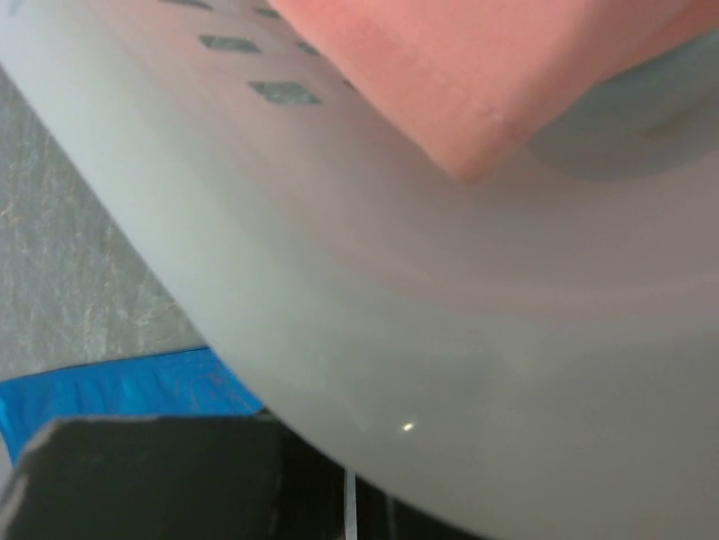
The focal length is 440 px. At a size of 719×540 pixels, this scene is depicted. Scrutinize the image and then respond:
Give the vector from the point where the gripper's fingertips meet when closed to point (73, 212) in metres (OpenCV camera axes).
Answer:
(-0.178, -0.058, 0.128)

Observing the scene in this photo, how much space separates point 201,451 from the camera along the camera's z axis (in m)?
0.033

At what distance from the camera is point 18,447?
39.6 cm

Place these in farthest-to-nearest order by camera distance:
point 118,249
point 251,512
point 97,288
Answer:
point 97,288 → point 118,249 → point 251,512

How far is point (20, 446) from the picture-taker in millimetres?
393

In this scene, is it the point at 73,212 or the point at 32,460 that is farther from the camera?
the point at 73,212

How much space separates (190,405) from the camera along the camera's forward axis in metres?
0.230

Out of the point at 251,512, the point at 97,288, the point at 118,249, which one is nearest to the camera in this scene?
the point at 251,512

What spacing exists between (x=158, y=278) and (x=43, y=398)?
0.216 meters

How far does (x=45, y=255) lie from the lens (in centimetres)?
31.2

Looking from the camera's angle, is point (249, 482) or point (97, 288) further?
point (97, 288)

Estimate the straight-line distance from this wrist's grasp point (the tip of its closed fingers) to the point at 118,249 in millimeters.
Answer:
173

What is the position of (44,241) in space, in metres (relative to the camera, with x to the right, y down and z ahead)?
(-0.222, -0.021, 0.309)

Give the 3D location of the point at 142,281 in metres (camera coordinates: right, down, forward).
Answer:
(-0.119, 0.006, 0.241)

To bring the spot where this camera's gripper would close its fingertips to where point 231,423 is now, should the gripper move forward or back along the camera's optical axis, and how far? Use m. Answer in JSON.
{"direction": "back", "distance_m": 0.115}

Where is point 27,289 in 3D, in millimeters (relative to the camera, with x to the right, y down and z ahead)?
(-259, 15, 341)

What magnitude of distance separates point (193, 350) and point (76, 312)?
0.132m

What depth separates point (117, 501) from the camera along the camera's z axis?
30 millimetres

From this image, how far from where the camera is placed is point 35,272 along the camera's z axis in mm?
327

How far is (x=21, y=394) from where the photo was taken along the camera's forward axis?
0.378m

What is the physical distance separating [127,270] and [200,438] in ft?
0.810

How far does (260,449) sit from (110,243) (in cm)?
26.3

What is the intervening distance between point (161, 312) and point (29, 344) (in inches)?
8.19

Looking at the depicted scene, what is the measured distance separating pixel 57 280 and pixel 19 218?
0.220 ft

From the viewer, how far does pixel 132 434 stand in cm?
3.4

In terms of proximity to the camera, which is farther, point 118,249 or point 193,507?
point 118,249
